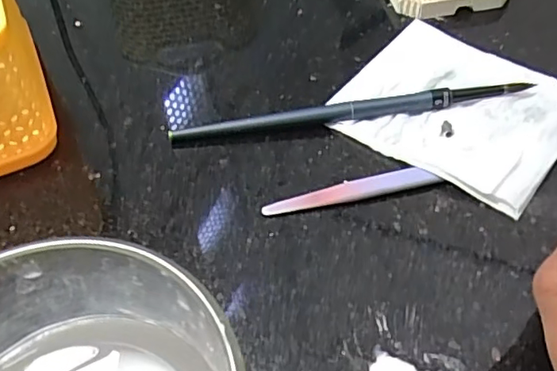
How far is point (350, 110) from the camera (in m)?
0.249
